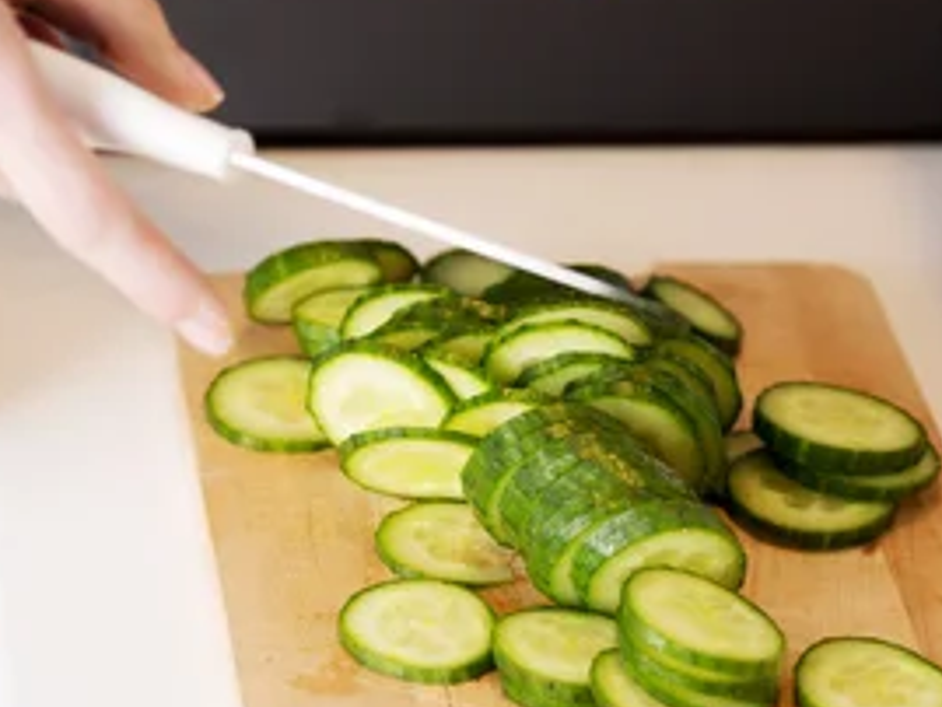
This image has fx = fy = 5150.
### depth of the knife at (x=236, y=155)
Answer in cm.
Approx. 125.8 cm

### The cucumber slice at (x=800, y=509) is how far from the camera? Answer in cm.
Approx. 132.9 cm

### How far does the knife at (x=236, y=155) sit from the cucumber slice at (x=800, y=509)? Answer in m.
Approx. 0.181 m

